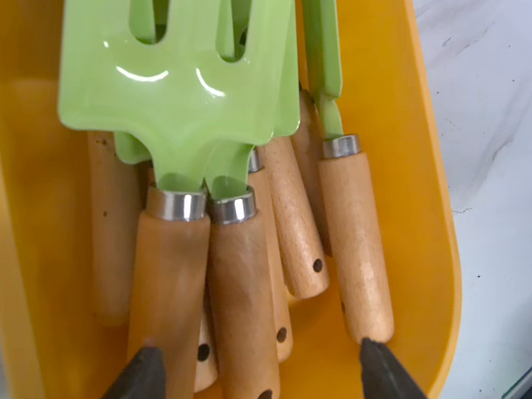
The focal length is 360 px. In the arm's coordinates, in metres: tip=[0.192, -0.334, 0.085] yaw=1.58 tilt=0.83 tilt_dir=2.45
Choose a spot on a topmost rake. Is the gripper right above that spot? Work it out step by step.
Topmost rake: at (177, 52)
Going straight down, the gripper lands at: (206, 330)
Error right in the picture ~ -0.016 m
Error up in the picture ~ 0.079 m
Picture right, in the arm's axes = (cos(yaw), sin(yaw)) = (cos(1.58), sin(1.58)) = (-0.009, 1.000)
Picture up, in the arm's axes = (-sin(yaw), cos(yaw)) = (-1.000, -0.009)
Move = error right * picture right + error up * picture up = -0.016 * (-0.009, 1.000) + 0.079 * (-1.000, -0.009) = (-0.079, -0.017) m
Target = tip + move = (0.192, -0.334) + (-0.079, -0.017) = (0.113, -0.351) m
Distance to move = sqrt((-0.079)**2 + (-0.017)**2) = 0.081 m
Lined up (within 0.02 m)? 0.081 >= 0.02, so no
